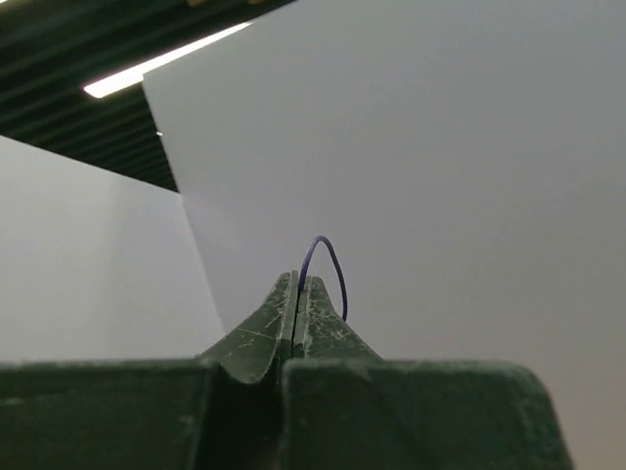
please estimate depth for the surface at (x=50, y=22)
104.3 cm

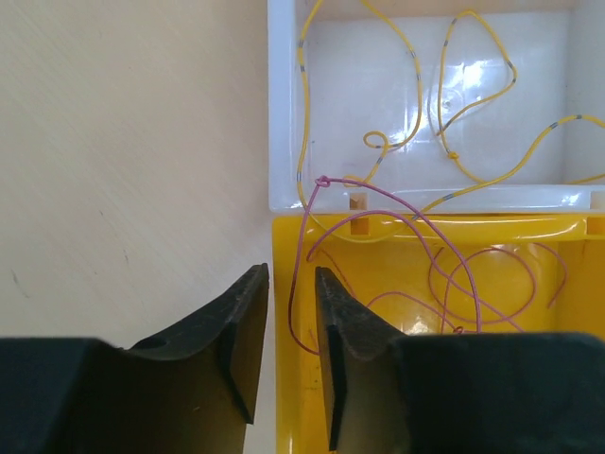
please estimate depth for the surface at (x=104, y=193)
23.4 cm

